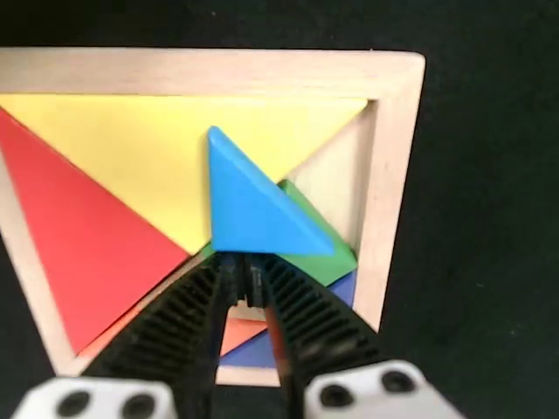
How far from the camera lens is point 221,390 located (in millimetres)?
170

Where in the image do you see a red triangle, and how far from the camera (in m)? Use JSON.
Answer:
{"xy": [79, 236], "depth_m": 0.127}

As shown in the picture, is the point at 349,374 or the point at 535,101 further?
the point at 535,101

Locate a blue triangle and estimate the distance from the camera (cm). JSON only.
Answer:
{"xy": [248, 209], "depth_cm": 11.6}

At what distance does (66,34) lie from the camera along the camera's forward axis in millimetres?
103

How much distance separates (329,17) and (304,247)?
0.211 ft

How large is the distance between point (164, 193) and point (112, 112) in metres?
0.027

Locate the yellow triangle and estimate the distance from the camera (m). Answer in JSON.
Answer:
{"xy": [166, 145], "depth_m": 0.113}

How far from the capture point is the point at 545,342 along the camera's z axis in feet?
0.505

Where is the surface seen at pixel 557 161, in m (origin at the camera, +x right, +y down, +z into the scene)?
(0.084, -0.012, 0.117)

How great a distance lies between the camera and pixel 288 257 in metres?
0.127

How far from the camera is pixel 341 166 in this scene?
11.9 cm

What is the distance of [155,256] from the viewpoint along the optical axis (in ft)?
0.426

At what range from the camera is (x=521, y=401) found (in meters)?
0.171

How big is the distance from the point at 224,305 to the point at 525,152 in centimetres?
9.8

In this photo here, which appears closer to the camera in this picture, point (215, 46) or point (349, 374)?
point (349, 374)

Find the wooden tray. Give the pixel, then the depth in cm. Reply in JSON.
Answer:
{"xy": [395, 175], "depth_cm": 11.5}

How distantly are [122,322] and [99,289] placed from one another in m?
0.017

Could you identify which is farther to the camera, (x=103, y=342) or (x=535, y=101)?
(x=103, y=342)

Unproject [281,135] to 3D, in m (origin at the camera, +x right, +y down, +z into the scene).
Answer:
(0.002, -0.019, 0.110)

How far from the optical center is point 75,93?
4.19 inches
